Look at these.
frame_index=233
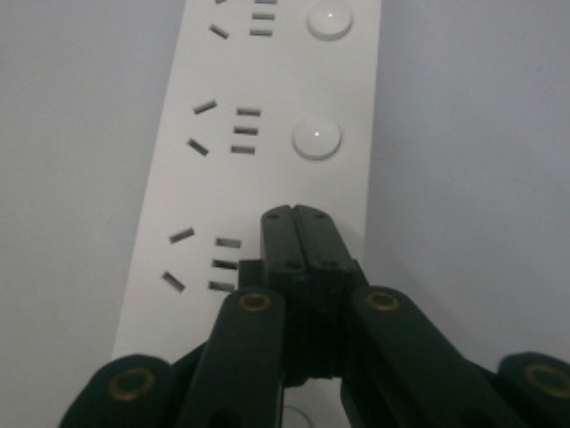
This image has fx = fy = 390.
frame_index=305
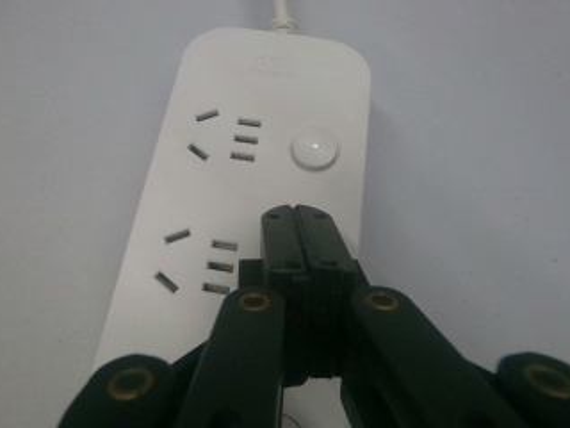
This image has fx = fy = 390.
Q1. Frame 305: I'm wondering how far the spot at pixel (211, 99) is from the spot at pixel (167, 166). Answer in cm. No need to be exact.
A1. 3

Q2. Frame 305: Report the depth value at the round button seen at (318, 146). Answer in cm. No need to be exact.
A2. 12

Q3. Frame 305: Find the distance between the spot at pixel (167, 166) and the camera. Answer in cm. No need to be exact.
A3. 12

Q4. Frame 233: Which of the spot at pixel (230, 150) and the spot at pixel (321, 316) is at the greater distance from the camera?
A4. spot at pixel (230, 150)

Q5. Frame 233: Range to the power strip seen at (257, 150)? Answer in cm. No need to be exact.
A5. 12

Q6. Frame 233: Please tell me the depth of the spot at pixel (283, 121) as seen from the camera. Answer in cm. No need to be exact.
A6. 12

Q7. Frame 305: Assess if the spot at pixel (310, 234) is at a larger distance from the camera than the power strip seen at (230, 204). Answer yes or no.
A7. no

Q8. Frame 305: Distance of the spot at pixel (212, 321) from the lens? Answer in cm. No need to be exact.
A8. 10

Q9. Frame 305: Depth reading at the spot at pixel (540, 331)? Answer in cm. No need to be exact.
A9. 14

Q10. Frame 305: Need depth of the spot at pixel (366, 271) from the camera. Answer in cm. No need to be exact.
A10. 14

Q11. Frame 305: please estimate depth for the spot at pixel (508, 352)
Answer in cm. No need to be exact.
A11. 14

